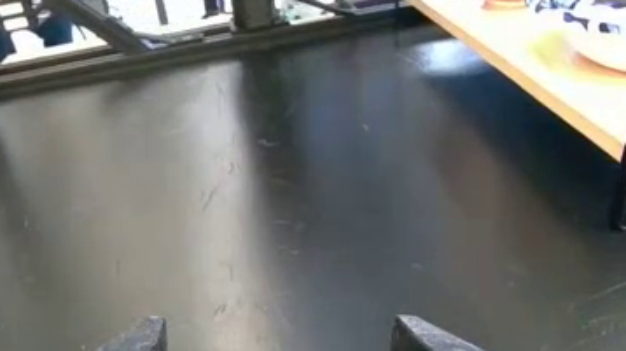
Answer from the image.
How far must I translate sideways so my jaws align with the shelf board near (588, 93)? No need to be exact. Say it as you would aloud. -> Nineteen centimetres to the right
Report the depth value at the shelf board near (588, 93). No need to be exact. Say it as you would aloud. -> Thirty-three centimetres
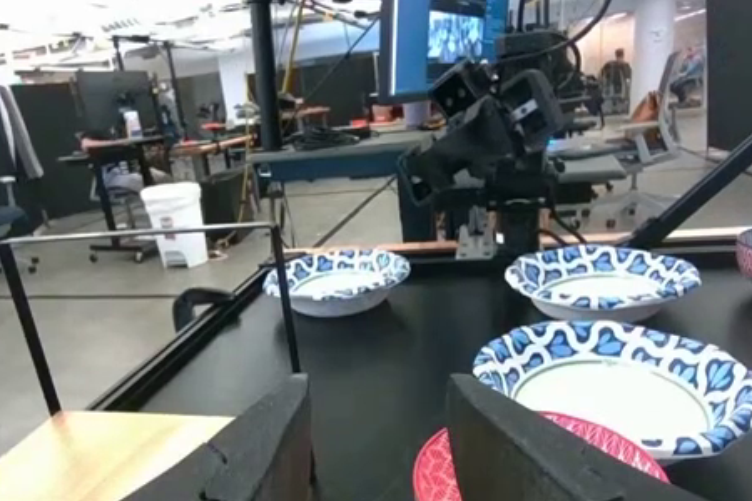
How far must I translate sideways so my jaws align with the black frame rail near (19, 296)? No need to be exact. Say it as you would aloud. -> Twenty-three centimetres to the left
Report the depth value at the black frame rail near (19, 296). No need to be exact. Say it as you would aloud. -> Thirty-nine centimetres
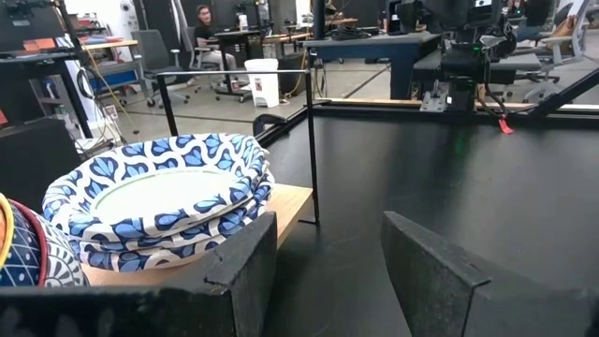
How far must I translate sideways so my jaws align with the yellow bowl near (7, 239)? No need to be exact. Say it as you would aloud. -> Fourteen centimetres to the left
Report the depth value at the yellow bowl near (7, 239). No need to be exact. Say it as you would aloud. -> Thirteen centimetres
